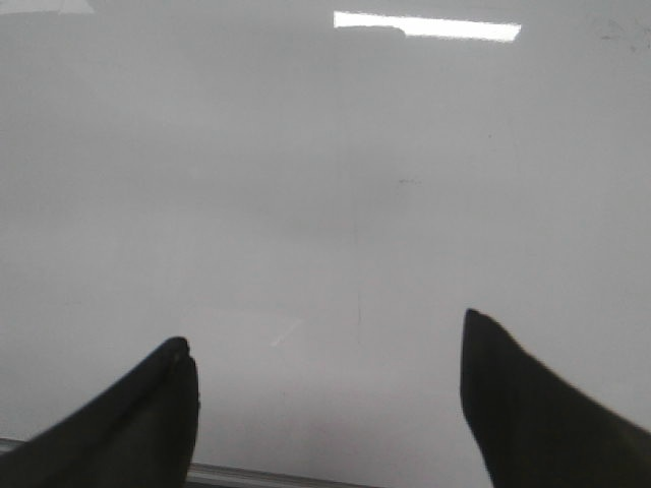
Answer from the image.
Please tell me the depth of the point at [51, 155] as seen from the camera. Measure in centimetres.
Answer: ~32.0 centimetres
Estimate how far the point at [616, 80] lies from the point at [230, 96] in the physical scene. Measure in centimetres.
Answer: ~21.6 centimetres
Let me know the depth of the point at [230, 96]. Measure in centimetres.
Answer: ~29.7 centimetres
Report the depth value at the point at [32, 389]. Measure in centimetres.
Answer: ~39.0 centimetres
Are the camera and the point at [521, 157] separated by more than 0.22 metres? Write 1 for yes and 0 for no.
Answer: 1
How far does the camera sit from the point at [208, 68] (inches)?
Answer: ~11.5 inches
